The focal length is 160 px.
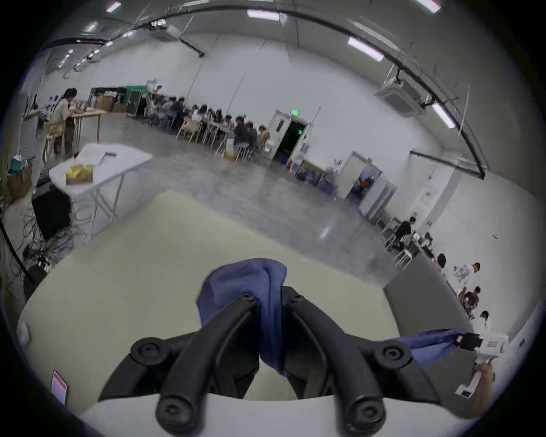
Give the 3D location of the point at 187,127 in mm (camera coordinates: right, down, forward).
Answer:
(-2487, -2692, 3802)

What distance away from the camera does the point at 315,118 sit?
5558mm

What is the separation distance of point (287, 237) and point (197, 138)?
4.352 metres

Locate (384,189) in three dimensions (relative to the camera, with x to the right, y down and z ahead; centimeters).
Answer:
(444.4, -118.0, 539.4)

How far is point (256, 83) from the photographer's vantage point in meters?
5.145

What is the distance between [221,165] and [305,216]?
223.2 cm

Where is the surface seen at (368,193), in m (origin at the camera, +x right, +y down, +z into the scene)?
(4.277, -1.133, 6.376)

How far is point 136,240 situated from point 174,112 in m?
5.208

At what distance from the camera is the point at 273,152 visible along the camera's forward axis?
649.3cm

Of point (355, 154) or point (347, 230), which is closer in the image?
point (347, 230)

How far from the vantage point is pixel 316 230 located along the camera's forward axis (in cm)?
284.6

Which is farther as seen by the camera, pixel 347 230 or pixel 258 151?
pixel 258 151

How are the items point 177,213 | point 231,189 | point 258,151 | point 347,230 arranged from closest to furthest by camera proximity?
point 177,213 → point 231,189 → point 347,230 → point 258,151

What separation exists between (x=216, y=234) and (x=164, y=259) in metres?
0.352

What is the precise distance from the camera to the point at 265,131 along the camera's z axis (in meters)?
4.784

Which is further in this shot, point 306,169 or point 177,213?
point 306,169

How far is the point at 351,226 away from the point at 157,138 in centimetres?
592.8

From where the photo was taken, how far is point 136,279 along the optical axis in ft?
1.494

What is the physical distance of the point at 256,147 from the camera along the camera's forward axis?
16.438 feet

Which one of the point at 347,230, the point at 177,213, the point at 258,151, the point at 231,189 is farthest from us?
the point at 258,151

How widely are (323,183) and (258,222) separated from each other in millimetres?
4621

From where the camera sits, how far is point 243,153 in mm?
4625

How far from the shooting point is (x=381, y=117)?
16.314ft
